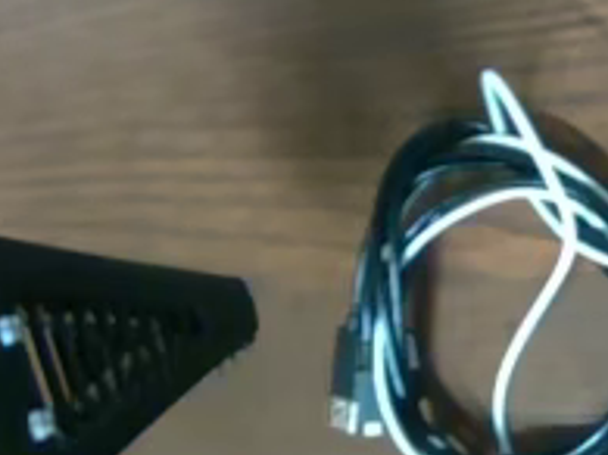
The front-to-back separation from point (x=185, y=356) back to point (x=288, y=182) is 17cm.
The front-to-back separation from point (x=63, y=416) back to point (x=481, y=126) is 12cm.
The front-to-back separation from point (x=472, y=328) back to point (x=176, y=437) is 9cm.
